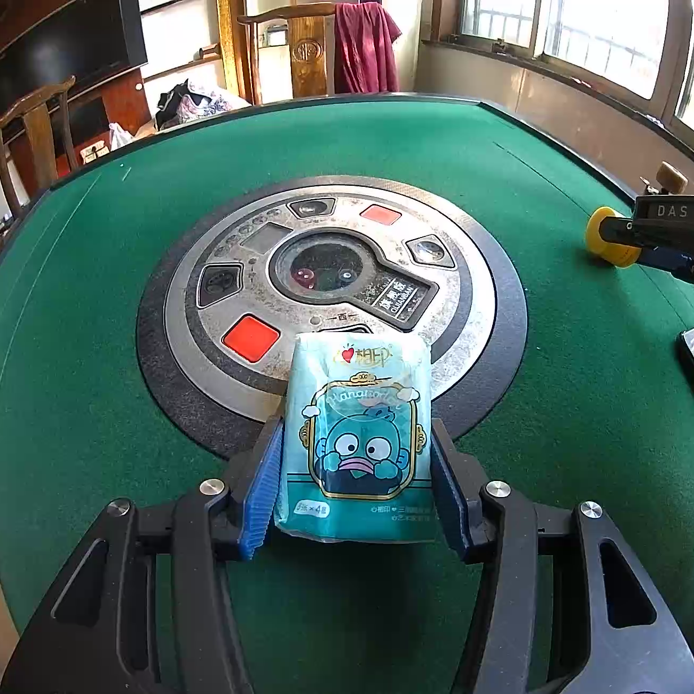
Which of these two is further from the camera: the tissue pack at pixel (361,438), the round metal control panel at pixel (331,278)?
I think the round metal control panel.
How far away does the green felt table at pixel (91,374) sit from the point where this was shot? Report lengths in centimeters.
It's about 14cm away.
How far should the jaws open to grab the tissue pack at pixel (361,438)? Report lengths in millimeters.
49mm wide.
